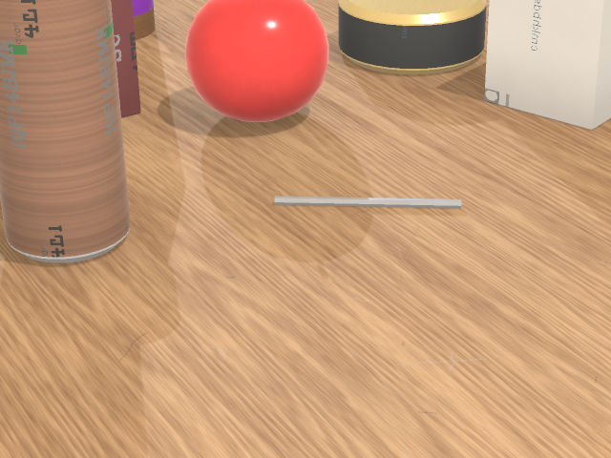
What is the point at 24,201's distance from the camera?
1.731ft

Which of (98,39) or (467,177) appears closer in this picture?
(98,39)

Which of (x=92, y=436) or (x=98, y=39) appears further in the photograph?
(x=98, y=39)

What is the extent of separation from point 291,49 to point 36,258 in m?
0.173

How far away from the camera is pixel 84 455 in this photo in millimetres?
426

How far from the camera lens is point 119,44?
0.664m

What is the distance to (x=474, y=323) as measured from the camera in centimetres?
49.4

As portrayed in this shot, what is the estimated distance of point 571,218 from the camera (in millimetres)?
571

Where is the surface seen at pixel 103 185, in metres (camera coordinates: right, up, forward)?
(-0.082, 0.018, 0.532)

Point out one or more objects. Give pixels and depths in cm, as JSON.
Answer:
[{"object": "can", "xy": [411, 34], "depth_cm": 71.6}]

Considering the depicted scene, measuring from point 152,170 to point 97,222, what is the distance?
92mm

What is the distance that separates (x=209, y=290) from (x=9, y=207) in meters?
0.091

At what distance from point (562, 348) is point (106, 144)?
198 millimetres

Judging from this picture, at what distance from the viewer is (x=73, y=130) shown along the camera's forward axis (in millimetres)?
513

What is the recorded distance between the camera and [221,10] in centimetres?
64.0

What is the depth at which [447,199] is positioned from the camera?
1.907 ft

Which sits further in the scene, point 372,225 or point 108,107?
point 372,225

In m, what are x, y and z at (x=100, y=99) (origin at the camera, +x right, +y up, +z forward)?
(-0.081, 0.051, 0.517)
